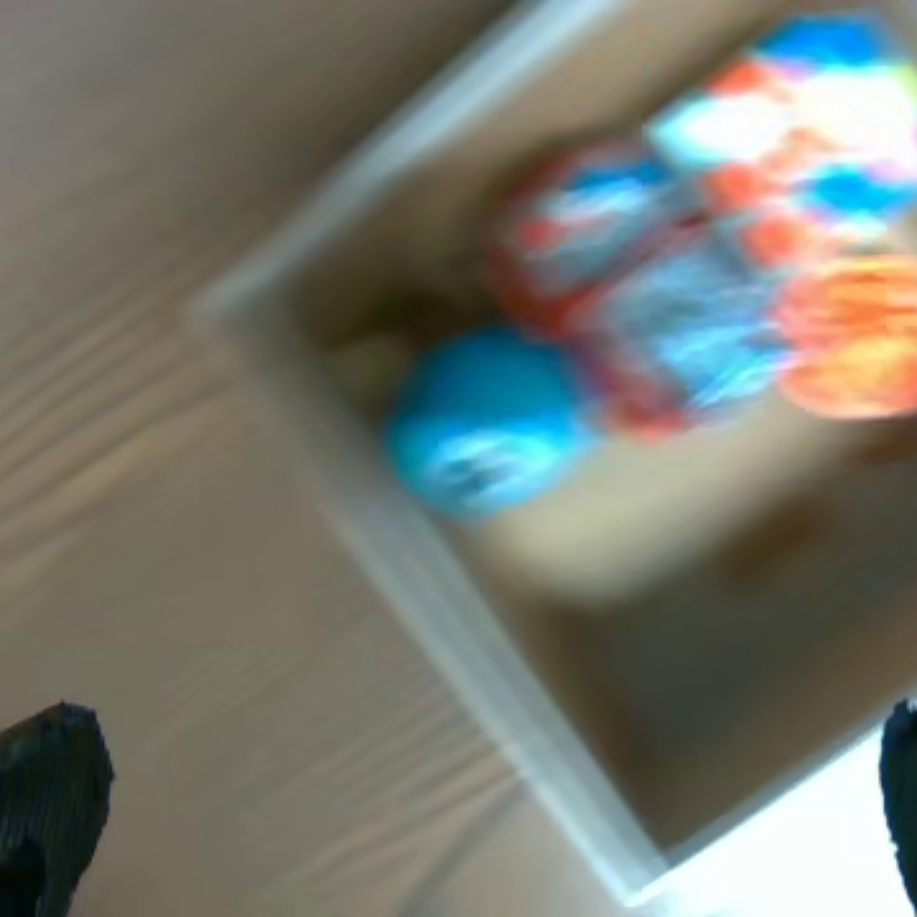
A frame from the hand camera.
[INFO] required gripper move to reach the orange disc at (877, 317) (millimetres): right: 113, up: 4, forward: 162
